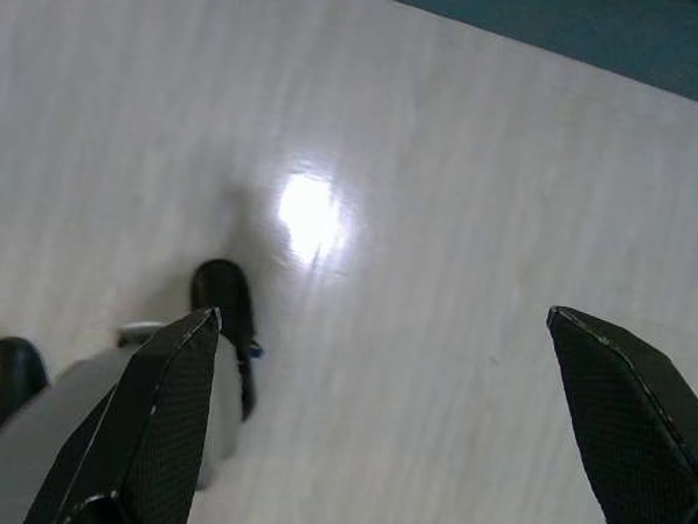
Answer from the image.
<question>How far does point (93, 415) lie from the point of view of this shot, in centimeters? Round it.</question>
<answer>8 centimeters</answer>
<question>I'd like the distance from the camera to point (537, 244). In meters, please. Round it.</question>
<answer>0.69 meters</answer>
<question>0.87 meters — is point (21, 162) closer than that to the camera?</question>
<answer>yep</answer>
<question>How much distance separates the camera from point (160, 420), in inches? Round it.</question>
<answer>3 inches</answer>
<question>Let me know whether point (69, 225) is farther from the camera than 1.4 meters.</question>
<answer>nope</answer>
